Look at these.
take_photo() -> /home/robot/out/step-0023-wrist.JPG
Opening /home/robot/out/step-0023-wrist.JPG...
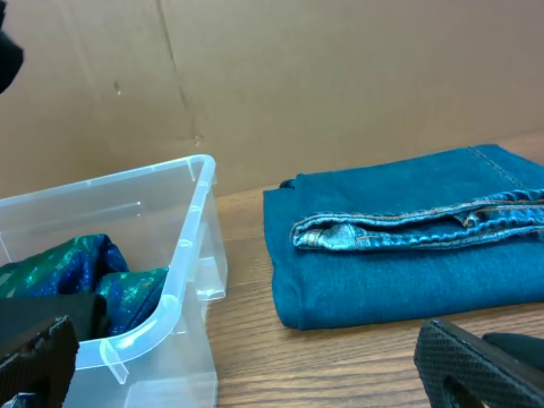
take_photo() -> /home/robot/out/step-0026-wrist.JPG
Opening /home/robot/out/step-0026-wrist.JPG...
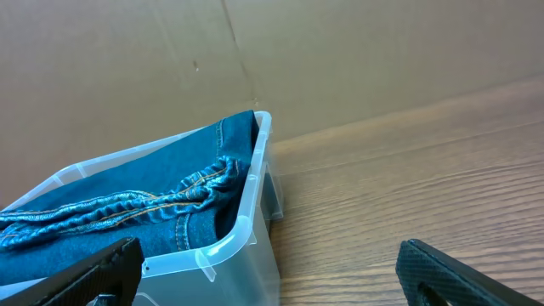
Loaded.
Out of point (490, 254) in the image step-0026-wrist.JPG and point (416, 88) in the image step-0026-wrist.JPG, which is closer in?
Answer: Point (490, 254) in the image step-0026-wrist.JPG.
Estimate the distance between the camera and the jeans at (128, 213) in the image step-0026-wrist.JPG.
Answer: 24.7 centimetres.
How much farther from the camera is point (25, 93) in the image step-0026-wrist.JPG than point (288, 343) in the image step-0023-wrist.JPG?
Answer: 31.6 centimetres.
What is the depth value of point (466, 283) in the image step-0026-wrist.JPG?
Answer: 6.3 centimetres.
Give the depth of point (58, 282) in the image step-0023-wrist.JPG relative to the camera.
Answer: 34.4 centimetres.
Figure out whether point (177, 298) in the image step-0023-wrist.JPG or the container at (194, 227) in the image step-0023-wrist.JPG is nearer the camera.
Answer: Point (177, 298) in the image step-0023-wrist.JPG.
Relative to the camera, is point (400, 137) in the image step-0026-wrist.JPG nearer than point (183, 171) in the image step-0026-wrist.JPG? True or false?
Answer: False.
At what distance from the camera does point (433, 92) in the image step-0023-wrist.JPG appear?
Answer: 59.5 centimetres.
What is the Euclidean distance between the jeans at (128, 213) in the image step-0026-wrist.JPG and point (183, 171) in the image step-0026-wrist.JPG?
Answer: 11.1 centimetres.
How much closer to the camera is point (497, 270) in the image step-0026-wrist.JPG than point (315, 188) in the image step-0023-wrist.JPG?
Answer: 21.6 centimetres.
